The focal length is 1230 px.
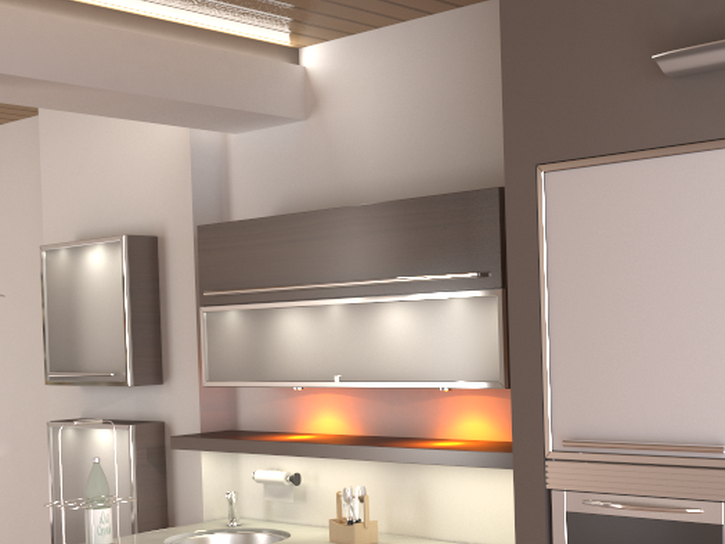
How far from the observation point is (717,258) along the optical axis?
2850 millimetres

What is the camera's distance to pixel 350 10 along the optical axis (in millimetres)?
4157

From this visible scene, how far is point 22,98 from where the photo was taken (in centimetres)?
412

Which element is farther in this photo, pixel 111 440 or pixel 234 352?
pixel 111 440

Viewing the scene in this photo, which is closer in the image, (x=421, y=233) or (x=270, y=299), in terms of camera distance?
(x=421, y=233)

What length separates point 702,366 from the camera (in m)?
2.87

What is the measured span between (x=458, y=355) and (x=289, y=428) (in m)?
1.17

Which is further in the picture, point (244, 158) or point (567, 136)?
point (244, 158)

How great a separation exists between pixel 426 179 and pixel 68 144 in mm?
1940

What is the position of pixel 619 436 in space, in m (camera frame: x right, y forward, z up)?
(0.64, 3.02, -0.41)

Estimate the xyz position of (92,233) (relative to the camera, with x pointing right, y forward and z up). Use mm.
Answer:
(-1155, 5327, 162)

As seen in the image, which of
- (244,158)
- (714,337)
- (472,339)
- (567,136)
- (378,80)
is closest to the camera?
(714,337)

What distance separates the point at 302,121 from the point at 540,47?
5.30 feet

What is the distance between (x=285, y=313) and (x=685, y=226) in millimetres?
1726

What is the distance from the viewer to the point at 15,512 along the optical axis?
19.7 feet

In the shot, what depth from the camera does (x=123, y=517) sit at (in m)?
4.89

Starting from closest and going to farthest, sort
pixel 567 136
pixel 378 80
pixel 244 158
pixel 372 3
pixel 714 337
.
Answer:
pixel 714 337, pixel 567 136, pixel 372 3, pixel 378 80, pixel 244 158

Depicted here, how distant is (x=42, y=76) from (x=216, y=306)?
1080 millimetres

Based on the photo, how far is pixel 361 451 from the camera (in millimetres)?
4018

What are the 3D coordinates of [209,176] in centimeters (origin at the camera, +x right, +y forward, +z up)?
(-60, 494, 38)

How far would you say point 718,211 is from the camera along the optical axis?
2.85 meters

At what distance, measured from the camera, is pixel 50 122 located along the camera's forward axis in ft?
18.2

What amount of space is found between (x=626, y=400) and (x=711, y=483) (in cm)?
30
